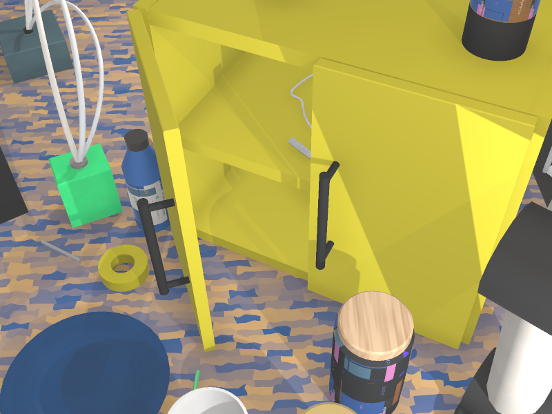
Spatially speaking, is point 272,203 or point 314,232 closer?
point 314,232

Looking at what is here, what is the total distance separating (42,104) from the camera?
115.5cm

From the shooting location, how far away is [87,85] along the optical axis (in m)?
1.19

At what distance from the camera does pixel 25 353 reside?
2.628ft

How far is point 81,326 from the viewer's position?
0.83 m

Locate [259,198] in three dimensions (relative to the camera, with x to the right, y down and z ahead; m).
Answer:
(-0.024, -0.013, 0.965)

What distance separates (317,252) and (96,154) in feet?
1.22

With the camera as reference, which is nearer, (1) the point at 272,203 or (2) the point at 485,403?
(2) the point at 485,403

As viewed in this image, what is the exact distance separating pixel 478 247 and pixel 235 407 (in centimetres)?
29.7

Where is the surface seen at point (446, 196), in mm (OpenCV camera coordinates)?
(166, -10, 646)

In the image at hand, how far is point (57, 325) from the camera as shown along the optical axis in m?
0.83

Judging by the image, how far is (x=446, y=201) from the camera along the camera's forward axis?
650 millimetres

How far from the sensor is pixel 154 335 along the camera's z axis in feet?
2.67

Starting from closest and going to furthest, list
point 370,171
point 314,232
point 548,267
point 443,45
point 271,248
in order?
point 548,267
point 443,45
point 370,171
point 314,232
point 271,248

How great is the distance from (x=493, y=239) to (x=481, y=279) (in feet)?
0.86

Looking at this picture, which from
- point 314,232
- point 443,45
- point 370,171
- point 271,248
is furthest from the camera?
point 271,248

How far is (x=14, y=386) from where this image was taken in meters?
0.77

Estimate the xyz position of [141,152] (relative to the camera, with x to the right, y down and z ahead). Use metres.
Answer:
(-0.175, -0.070, 0.856)

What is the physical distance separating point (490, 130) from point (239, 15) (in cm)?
27.7

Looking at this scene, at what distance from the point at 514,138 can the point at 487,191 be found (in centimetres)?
6.9

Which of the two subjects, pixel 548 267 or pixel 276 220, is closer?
pixel 548 267

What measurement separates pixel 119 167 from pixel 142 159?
0.20m

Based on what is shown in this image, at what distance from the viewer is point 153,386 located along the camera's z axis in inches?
30.33
